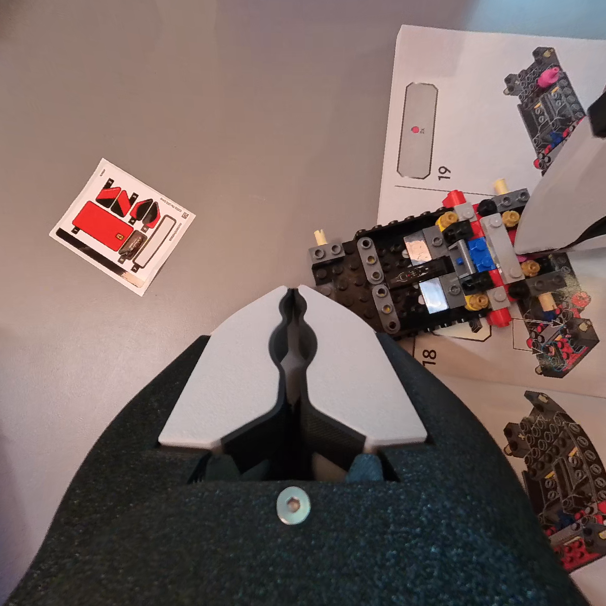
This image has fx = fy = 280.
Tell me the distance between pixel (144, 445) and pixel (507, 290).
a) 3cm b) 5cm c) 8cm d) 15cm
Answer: d
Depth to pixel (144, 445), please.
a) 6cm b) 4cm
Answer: a
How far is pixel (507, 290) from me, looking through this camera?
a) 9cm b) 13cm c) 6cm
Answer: b
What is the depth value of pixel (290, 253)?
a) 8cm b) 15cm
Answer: b
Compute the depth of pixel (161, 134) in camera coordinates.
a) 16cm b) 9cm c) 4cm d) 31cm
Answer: a
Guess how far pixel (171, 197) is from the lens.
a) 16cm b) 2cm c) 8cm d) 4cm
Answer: a
